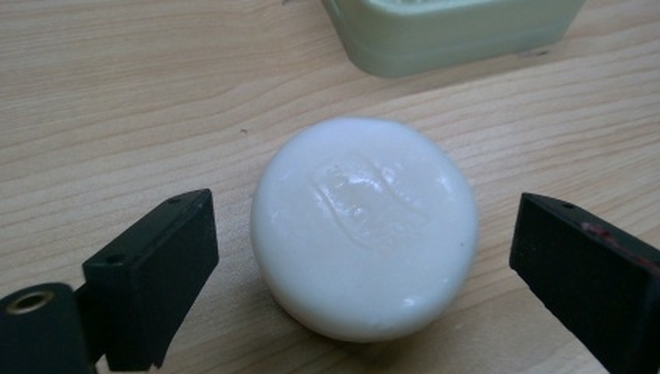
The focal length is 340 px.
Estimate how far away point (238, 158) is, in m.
0.14
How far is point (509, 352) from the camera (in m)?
0.11
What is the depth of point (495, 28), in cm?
15.4
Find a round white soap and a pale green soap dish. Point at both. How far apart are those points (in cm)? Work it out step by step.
Round white soap: at (363, 229), depth: about 8.9 cm
Pale green soap dish: at (407, 36), depth: about 14.3 cm
Gap across the image: about 7.9 cm
Depth gap = 14.3 - 8.9 = 5.4 cm
Straight-line distance = sqrt(gap across the image^2 + depth gap^2) = sqrt(7.9^2 + 5.4^2) = 9.6 cm
